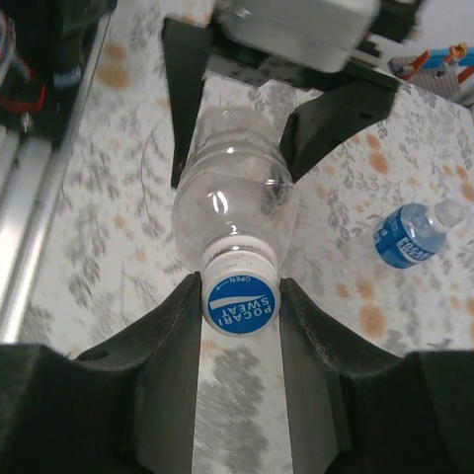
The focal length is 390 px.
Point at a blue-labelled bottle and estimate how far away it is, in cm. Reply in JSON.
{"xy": [413, 235], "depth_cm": 39.7}
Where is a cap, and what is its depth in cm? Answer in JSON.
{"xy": [241, 302], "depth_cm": 11.3}
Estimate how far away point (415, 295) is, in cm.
53.1
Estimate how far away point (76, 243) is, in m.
0.373
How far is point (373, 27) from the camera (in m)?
0.122
